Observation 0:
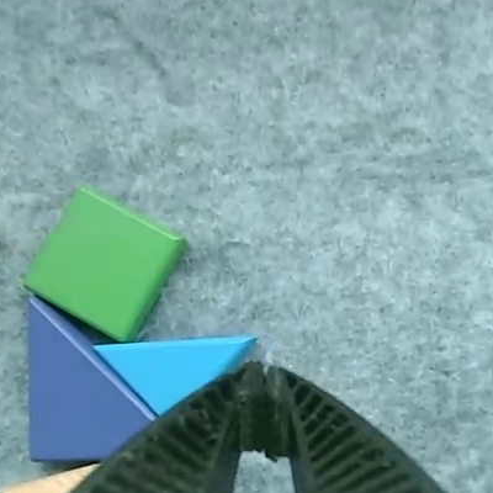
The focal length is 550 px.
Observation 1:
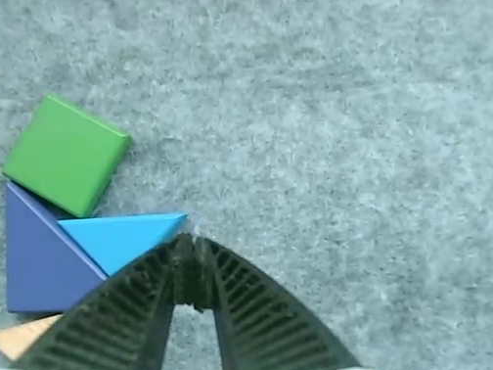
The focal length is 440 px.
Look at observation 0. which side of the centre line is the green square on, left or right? Left
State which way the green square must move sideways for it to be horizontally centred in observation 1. Right
